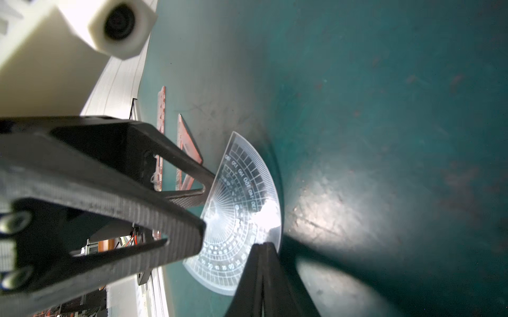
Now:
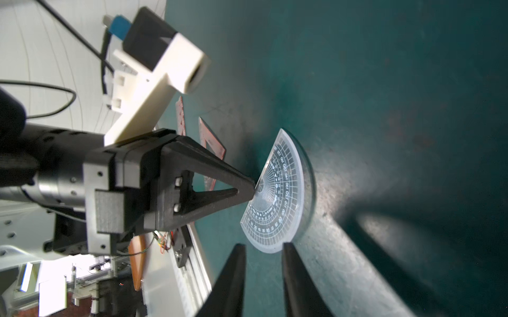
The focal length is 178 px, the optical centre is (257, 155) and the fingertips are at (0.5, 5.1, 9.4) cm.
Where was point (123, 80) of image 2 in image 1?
[6, 26]
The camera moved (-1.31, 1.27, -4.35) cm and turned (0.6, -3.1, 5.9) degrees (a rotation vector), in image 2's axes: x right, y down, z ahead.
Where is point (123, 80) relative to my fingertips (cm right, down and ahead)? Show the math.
Same point in image 1: (6, 26)
Lens distortion: small
With the camera's turn undone = (6, 26) rotated by (-0.6, 3.1, -5.9) degrees = (24, 62)
Parallax in x = 24 - 123 = -99 px
Pixels from centre = 24 - 257 = -233 px
Depth = (focal length · move right - pixels from centre · move ahead) / parallax = (178 · (-1.31) - (-233) · (-4.35)) / (-99) = (-233.18 - 1013.55) / (-99) = -1246.73 / (-99) = 12.6 cm
Right of the camera ≈ -9.5 cm
Down from the camera ≈ -4.9 cm
Offset = (right, down, depth) - fingertips = (-9.5, -4.9, 12.6) - (0.5, 5.1, 9.4) = (-10.0, -10.0, 3.2) cm
Would the fingertips close on that exact spot? no
